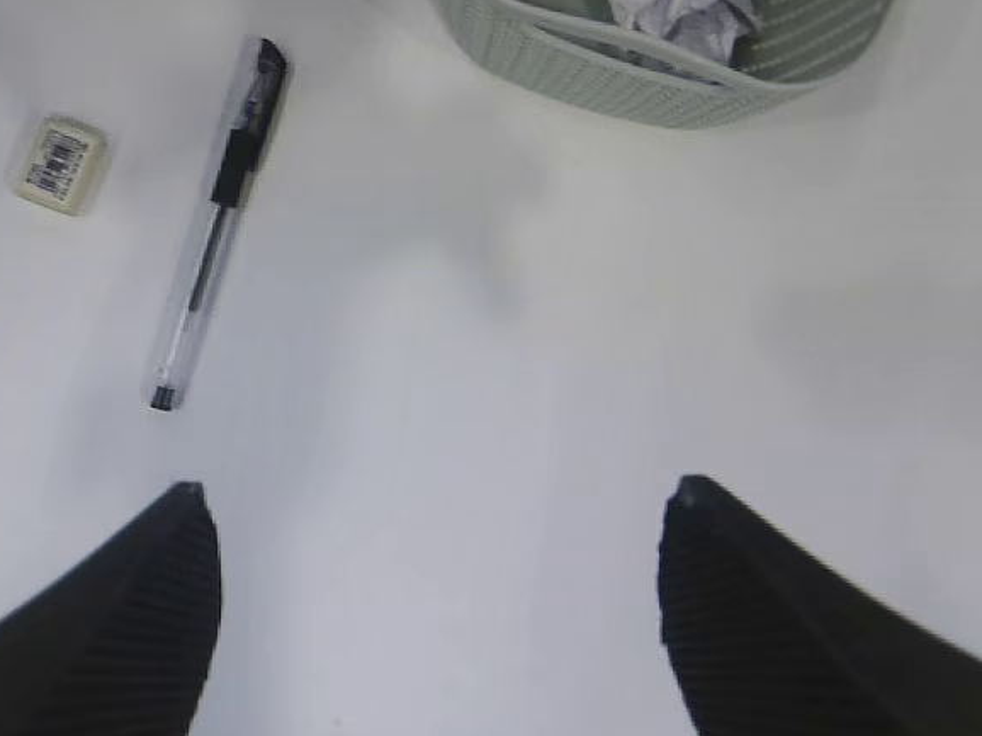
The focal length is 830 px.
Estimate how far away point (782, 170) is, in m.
0.353
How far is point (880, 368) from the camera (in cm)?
35.1
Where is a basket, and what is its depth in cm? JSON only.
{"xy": [575, 53], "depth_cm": 26.8}
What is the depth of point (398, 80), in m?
0.341
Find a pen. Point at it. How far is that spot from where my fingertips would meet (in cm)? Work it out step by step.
Where the fingertips would meet: at (433, 502), depth ≈ 12.1 cm
Pen: at (213, 225), depth ≈ 32.7 cm
Ahead = object depth - fingertip depth = 32.7 - 12.1 = 20.6 cm
Right of the fingertips ≈ -8.8 cm
Down from the fingertips ≈ -6.6 cm
Distance = sqrt(ahead^2 + right^2 + down^2) = sqrt(20.6^2 + (-8.8)^2 + (-6.6)^2) = 23.4 cm
